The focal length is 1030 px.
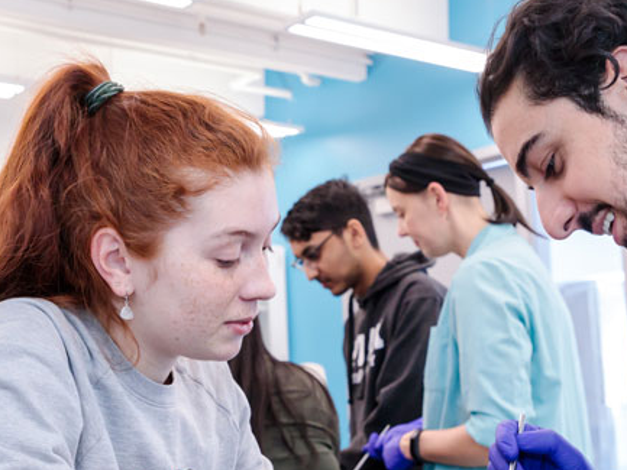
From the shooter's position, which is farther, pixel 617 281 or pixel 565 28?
pixel 617 281

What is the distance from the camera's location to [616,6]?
53.6 inches

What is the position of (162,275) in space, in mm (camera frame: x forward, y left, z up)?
(1173, 174, -47)

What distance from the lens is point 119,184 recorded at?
3.89 feet

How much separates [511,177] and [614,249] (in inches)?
30.3

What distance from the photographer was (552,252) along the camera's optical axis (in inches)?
229

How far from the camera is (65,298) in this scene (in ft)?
3.90

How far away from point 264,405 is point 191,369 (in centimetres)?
101

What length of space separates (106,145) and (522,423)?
0.63 m

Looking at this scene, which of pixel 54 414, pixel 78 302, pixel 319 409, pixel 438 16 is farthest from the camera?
pixel 438 16

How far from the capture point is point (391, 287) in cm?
285

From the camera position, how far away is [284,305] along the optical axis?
707 centimetres

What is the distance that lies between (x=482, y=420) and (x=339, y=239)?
1061 mm

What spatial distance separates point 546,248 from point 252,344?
370 cm

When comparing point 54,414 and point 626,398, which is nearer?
point 54,414

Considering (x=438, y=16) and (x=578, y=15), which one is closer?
(x=578, y=15)

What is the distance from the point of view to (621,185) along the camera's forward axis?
1315mm

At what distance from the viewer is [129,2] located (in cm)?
582

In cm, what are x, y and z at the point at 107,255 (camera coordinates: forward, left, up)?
(118, 24, -2)

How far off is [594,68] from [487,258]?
39.7 inches

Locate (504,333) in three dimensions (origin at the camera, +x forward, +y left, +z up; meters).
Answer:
(2.21, -0.40, -0.21)

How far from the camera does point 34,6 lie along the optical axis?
17.8 feet

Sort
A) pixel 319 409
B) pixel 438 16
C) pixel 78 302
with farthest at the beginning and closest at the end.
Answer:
pixel 438 16, pixel 319 409, pixel 78 302
